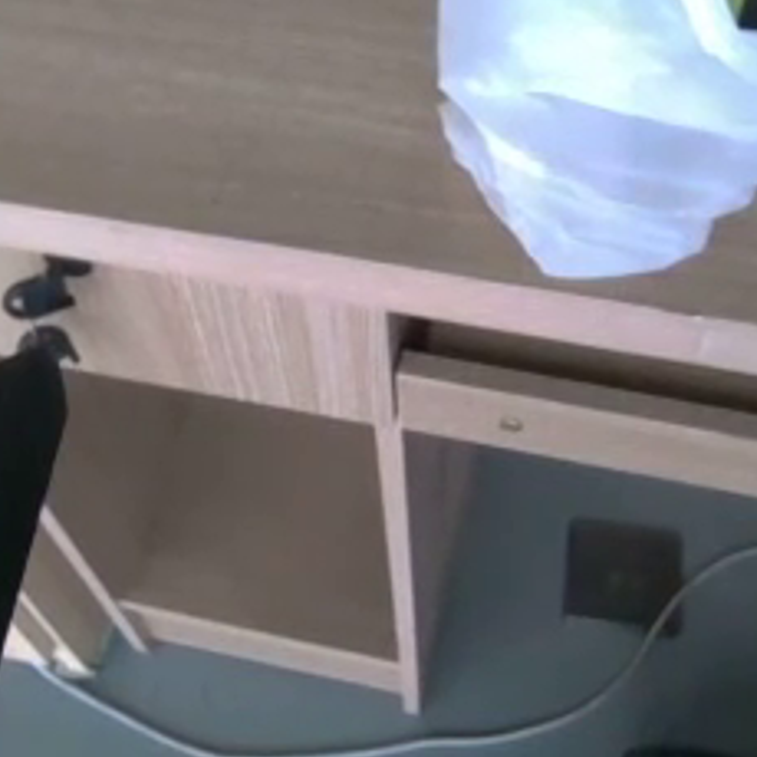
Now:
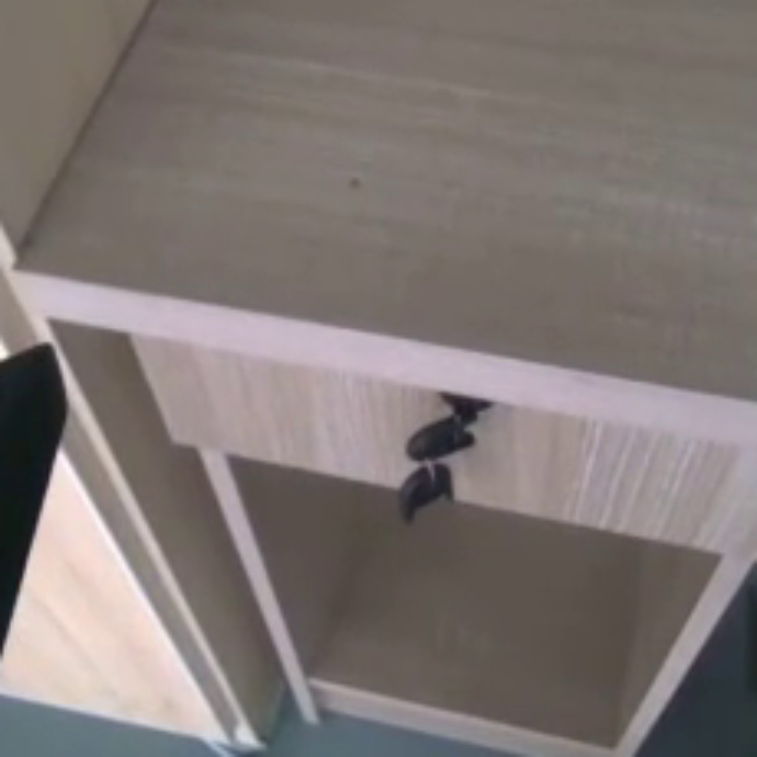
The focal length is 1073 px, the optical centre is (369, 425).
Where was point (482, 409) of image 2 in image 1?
[87, 271]
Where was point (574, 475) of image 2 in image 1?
[192, 340]
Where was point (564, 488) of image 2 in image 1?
[191, 355]
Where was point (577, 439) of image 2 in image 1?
[174, 299]
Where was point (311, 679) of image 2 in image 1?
[122, 602]
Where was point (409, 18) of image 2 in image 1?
out of view
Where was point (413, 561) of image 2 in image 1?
[227, 492]
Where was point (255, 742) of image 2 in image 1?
[82, 668]
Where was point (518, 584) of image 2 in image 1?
[326, 512]
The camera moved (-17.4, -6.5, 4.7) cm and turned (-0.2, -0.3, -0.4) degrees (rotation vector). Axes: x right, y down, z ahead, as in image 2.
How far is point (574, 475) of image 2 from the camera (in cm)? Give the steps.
In image 1: (192, 340)
Lens distortion: small
Corrected for the turn = (192, 340) rotated by (0.2, 0.3, 0.4) degrees = (198, 335)
Disparity in x = 198 - 574 = -376 px
Pixels from centre = 198 - 369 = -171 px
Depth = (focal length * move right - pixels from centre * move ahead) / disparity = (1073 * (-17.4) - (-171) * 4.7) / (-376) = (-18670.2 - (-803.7)) / (-376) = -17866.5 / (-376) = 47.5 cm
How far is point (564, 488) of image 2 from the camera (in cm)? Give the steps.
In image 1: (191, 355)
Lens distortion: small
Corrected for the turn = (191, 355) rotated by (0.2, 0.3, 0.4) degrees = (197, 350)
Disparity in x = 197 - 564 = -367 px
Pixels from centre = 197 - 369 = -172 px
Depth = (focal length * move right - pixels from centre * move ahead) / disparity = (1073 * (-17.4) - (-172) * 4.7) / (-367) = (-18670.2 - (-808.4)) / (-367) = -17861.8 / (-367) = 48.7 cm
